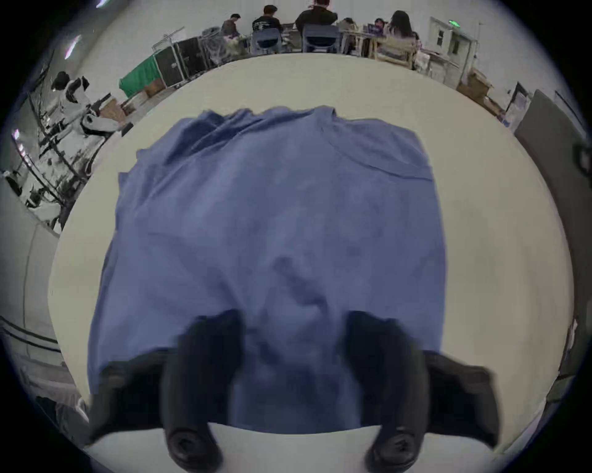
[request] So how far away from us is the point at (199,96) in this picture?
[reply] About 33.7 cm.
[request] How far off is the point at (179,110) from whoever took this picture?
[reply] The depth is 31.2 cm.
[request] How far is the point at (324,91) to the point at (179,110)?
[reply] Close to 36.9 cm.
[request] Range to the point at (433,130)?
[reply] The point at (433,130) sits about 19.9 cm away.
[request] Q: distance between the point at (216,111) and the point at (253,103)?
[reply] I'd say 7.7 cm.
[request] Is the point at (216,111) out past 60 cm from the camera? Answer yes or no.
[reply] No.
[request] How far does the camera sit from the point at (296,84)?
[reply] About 28.3 cm from the camera.
